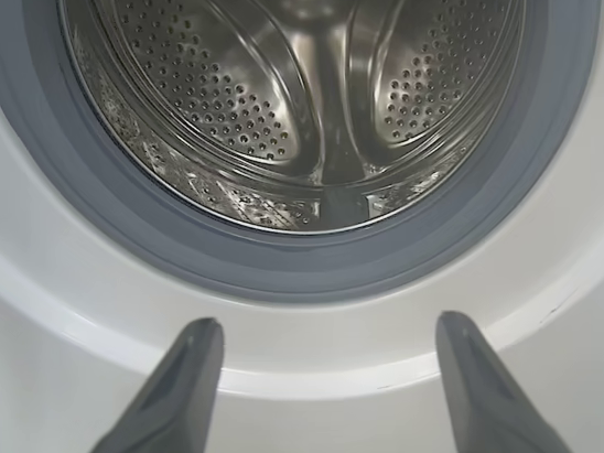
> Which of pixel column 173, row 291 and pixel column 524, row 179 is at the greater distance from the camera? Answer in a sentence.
Comparing how far pixel column 173, row 291 and pixel column 524, row 179 are from the camera, the farther is pixel column 173, row 291.
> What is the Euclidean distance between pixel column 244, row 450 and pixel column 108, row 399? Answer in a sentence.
Pixel column 108, row 399 lies at a distance from pixel column 244, row 450 of about 4.4 inches.
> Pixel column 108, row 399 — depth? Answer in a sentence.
Pixel column 108, row 399 is at a depth of 15.8 inches.
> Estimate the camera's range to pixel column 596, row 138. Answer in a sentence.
In camera coordinates, pixel column 596, row 138 has a depth of 11.9 inches.
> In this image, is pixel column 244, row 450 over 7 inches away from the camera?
Yes.
